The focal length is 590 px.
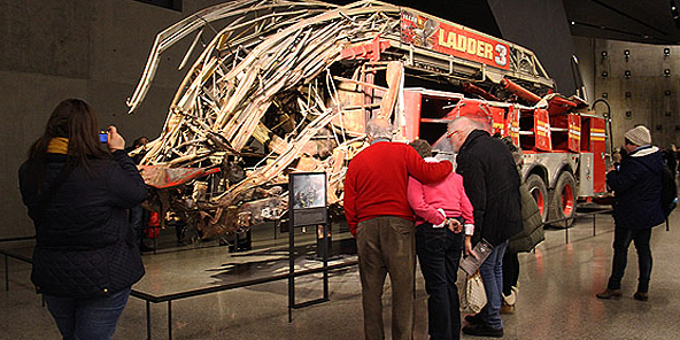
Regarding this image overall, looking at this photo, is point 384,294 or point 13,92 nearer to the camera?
point 384,294

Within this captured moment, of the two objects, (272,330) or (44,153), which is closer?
(44,153)

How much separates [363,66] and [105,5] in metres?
5.52

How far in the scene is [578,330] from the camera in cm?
482

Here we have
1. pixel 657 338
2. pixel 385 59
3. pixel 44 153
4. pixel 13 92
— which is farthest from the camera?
pixel 13 92

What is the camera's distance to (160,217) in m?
6.35

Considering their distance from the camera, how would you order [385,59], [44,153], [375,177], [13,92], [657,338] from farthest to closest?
1. [13,92]
2. [385,59]
3. [657,338]
4. [375,177]
5. [44,153]

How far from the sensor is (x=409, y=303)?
394cm

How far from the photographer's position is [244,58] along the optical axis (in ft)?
25.8

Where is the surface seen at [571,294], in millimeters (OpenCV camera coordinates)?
(2347, 1264, 6012)

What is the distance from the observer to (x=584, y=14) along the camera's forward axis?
2022 cm

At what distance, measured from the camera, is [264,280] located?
496 cm

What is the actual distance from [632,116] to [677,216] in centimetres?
2155

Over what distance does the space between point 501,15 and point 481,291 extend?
919cm

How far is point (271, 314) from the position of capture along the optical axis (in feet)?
17.9

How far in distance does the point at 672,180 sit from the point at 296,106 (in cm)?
451

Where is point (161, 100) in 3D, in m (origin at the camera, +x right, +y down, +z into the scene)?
(-3.37, -1.31, 11.17)

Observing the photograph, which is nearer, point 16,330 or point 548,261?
point 16,330

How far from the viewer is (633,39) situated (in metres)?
25.7

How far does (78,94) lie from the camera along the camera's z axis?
396 inches

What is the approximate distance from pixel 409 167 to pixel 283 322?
82.0 inches

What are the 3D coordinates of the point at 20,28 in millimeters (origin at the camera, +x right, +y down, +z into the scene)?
(-5104, -2263, 9461)

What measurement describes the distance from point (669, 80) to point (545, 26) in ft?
74.0
